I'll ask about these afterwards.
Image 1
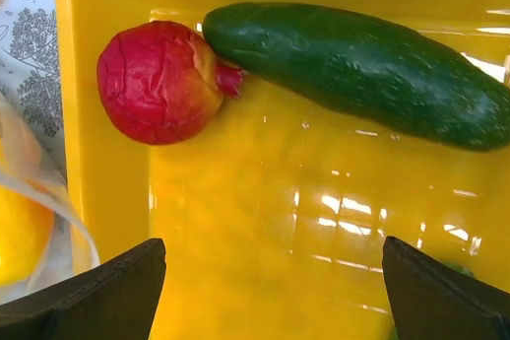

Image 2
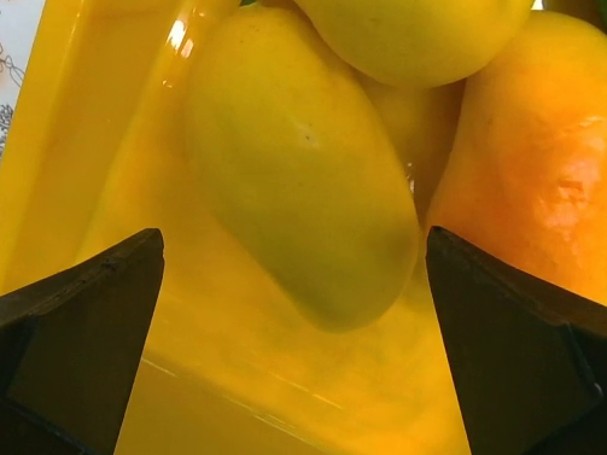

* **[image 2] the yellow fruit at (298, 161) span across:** 59 mm
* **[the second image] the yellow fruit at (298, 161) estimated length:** 101 mm
